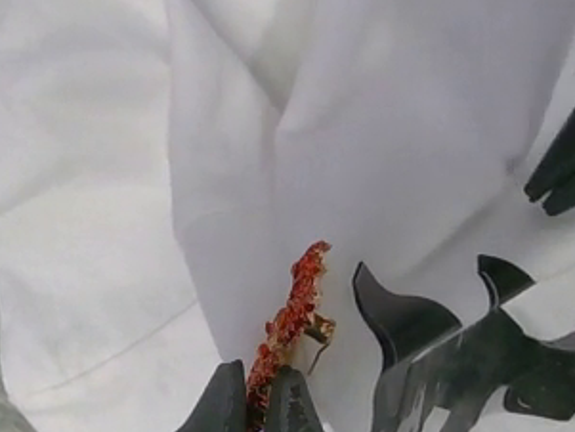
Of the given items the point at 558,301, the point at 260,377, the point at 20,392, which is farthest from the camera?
the point at 20,392

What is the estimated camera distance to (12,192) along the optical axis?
272mm

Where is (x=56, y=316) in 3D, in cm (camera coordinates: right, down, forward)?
(-8.5, 3.7, 27.5)

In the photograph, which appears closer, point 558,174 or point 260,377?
point 260,377

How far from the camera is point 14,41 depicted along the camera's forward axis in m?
0.27

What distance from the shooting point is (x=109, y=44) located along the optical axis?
269 mm

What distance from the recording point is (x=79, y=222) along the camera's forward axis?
273 millimetres

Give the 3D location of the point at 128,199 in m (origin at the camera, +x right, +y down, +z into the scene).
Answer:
(-0.057, -0.005, 0.272)

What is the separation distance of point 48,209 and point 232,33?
0.09 meters

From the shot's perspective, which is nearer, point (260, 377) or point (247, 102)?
point (260, 377)

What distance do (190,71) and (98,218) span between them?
0.204 ft

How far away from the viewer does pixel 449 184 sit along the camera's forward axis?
0.26m

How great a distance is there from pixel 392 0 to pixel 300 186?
0.07 metres

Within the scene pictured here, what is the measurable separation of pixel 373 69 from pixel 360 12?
0.066 ft

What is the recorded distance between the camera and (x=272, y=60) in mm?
270

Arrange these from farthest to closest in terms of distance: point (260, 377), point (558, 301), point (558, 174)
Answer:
point (558, 301), point (558, 174), point (260, 377)

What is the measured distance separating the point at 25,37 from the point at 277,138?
0.312 ft

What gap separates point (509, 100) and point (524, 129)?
0.01 metres

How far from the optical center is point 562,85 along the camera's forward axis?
0.26 metres

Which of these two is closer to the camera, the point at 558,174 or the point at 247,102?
the point at 558,174

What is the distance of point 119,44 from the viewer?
0.27m

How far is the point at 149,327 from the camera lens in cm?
27.4

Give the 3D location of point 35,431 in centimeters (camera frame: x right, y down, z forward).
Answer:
(-9.6, 8.2, 27.9)
